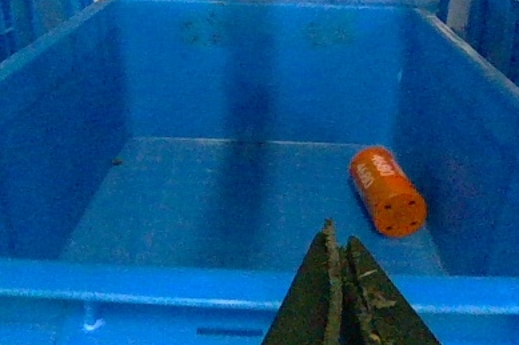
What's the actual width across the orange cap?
I'd put it at 4.3 centimetres.
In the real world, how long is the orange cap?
Probably 8.4 centimetres.
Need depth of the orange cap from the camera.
About 43.4 centimetres.
